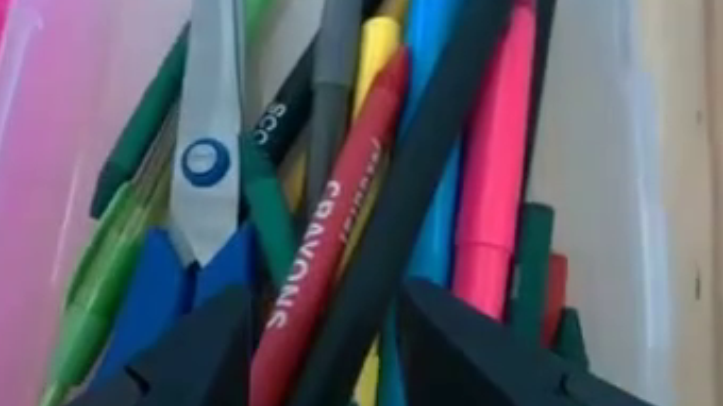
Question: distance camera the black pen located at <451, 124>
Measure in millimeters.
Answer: Approx. 141 mm.

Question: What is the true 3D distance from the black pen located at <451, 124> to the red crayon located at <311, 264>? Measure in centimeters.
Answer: Approx. 4 cm.

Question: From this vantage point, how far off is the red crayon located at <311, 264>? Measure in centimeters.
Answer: Approx. 13 cm.

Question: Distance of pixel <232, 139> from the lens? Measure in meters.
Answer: Approx. 0.15 m.

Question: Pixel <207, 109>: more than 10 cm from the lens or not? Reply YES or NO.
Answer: YES.

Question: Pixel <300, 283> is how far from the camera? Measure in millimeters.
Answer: Approx. 127 mm.

